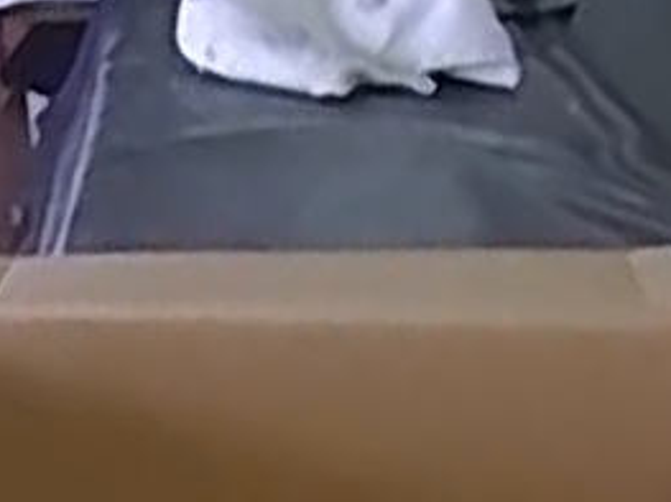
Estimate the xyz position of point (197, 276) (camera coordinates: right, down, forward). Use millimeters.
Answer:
(-77, 14, 1012)

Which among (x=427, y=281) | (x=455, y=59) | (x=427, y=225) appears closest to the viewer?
(x=427, y=281)

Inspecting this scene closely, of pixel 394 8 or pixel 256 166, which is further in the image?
pixel 394 8

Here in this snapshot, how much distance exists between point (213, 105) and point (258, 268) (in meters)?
0.357

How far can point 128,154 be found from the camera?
1.206 m

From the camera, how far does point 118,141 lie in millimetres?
1211

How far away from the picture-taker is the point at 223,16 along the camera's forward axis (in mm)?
1362

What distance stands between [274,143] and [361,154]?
5.8cm

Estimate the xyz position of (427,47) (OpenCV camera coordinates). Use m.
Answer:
(0.067, -0.148, 1.331)

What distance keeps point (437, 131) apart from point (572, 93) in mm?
149

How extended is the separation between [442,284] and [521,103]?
38.7cm

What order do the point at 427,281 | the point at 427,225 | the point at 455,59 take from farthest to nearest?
the point at 455,59 → the point at 427,225 → the point at 427,281

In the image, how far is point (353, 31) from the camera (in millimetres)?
1374

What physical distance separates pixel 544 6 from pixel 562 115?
314mm

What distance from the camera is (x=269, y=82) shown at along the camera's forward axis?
1.317 m

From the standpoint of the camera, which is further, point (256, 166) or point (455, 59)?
point (455, 59)

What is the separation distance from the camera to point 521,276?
3.072 feet

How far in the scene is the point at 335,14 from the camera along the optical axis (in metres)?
1.396

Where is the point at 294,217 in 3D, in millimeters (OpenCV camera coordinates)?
(-25, -20, 1126)

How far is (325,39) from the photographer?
53.40 inches

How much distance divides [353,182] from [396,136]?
8.3 cm

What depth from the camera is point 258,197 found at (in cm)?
114.8

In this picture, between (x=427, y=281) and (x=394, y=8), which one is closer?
(x=427, y=281)
